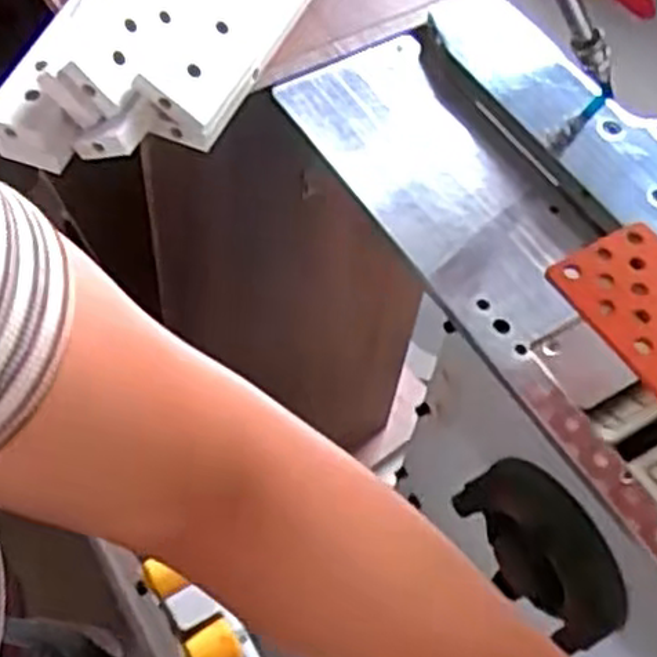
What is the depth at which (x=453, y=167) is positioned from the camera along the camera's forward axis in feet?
2.322

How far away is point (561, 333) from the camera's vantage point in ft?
2.036

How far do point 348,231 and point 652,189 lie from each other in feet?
1.100

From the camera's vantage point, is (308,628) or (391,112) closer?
(308,628)

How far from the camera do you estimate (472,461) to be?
2.458 ft

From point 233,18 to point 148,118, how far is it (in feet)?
0.341

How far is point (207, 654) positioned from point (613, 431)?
11.08 inches

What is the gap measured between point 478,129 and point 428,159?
0.062 m

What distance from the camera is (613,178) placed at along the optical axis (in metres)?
0.685

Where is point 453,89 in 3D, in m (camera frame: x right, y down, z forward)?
(0.099, -0.191, 0.744)

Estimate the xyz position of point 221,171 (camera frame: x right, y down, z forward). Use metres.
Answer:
(-0.101, -0.148, 0.872)

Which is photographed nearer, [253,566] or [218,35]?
[253,566]

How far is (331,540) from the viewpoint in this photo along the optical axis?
36.9 centimetres

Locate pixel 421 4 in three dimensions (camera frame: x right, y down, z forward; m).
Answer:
(0.079, -0.275, 0.787)

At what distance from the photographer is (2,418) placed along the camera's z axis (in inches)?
11.30

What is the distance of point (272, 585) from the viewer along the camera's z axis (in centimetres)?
38.6

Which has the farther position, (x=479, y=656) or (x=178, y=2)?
(x=178, y=2)

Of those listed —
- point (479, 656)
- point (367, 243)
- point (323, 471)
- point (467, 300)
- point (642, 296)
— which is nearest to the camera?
point (323, 471)

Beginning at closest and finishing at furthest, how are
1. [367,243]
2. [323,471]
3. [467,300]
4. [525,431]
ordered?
[323,471] < [467,300] < [525,431] < [367,243]

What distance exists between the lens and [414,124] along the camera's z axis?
28.48 inches

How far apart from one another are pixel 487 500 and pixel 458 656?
0.974ft

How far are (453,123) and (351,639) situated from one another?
45.3cm

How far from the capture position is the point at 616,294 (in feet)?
1.835
